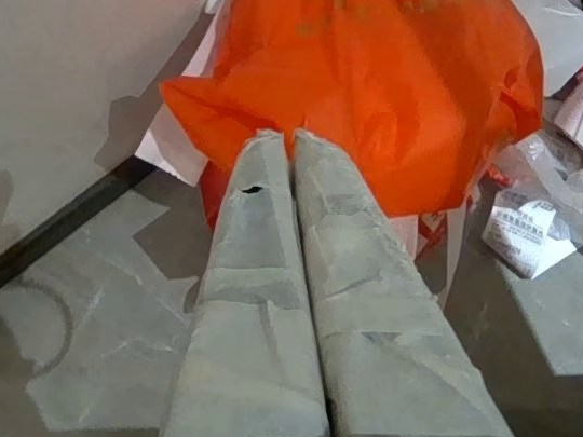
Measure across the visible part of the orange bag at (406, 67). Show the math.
True span ≈ 24.8 cm
Opposite edges: (172, 78), (542, 62)
Span in the image = √((542 − 172)² + (78 − 62)²) = 370 px
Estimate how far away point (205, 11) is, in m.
0.52
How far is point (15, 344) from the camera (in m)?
0.68
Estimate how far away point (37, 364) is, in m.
0.67
